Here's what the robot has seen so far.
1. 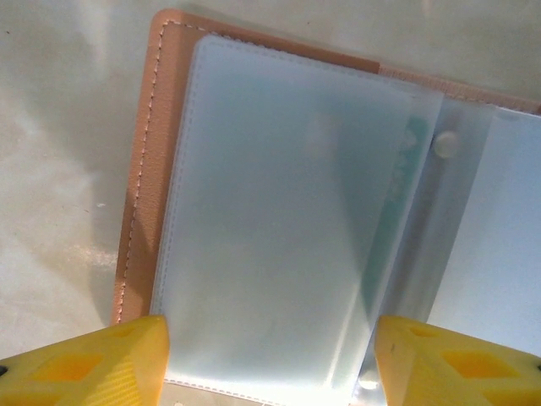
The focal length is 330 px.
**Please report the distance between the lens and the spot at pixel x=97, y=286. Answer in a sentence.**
Its depth is about 0.102 m.

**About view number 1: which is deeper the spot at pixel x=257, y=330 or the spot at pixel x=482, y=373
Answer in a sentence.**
The spot at pixel x=257, y=330 is the farther one.

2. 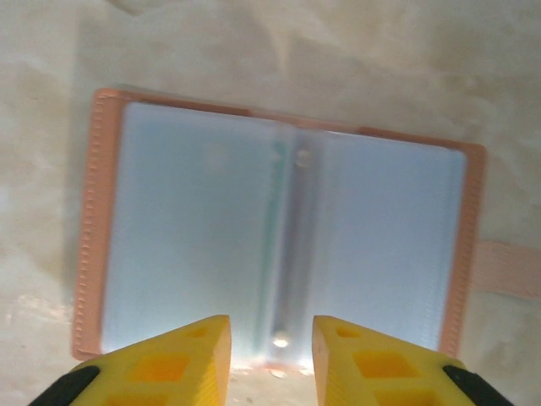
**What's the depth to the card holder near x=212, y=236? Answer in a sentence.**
I'd say 0.126 m.

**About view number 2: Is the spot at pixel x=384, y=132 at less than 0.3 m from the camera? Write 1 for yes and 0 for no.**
1

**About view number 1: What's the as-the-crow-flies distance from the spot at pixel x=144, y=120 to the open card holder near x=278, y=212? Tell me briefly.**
Approximately 0.044 m.

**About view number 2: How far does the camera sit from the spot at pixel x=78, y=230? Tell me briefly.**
0.129 m or so.

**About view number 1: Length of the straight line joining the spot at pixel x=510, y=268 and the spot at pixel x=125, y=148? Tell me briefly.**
Straight line: 0.112 m.

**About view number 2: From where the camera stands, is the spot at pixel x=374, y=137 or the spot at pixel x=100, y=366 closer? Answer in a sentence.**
That's the spot at pixel x=100, y=366.

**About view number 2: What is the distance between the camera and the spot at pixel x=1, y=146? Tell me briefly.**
Roughly 0.125 m.

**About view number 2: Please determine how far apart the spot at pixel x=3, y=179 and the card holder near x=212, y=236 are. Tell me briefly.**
Around 0.083 m.

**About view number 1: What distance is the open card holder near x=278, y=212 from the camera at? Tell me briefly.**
Maybe 0.088 m.

